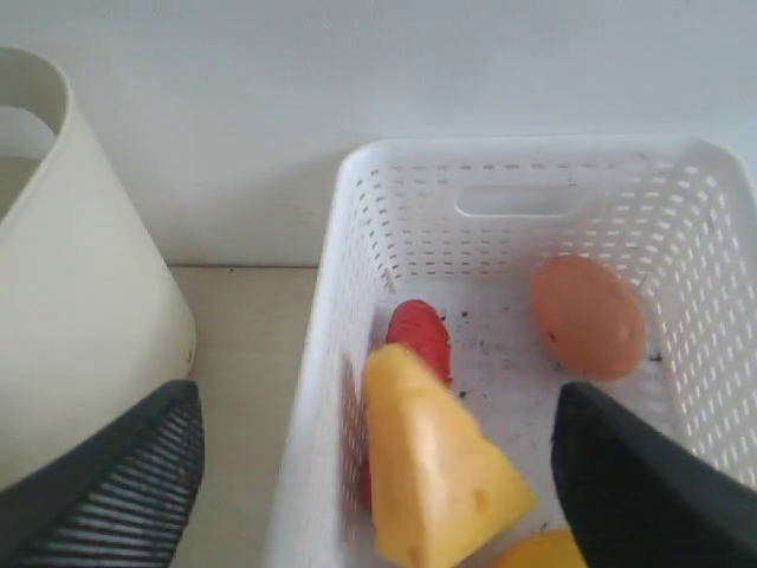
After the yellow cheese wedge and the egg near x=587, y=316 trade places, the egg near x=587, y=316 ends up on which side of where it started in the image, left or right? left
If the egg near x=587, y=316 is struck on the side facing away from the yellow cheese wedge, which way does it get knocked from the camera's view, right or left? left
Cropping away the upper part of the picture bit by bit, which of the yellow cheese wedge or the egg near x=587, y=316 is the last to remain? the yellow cheese wedge
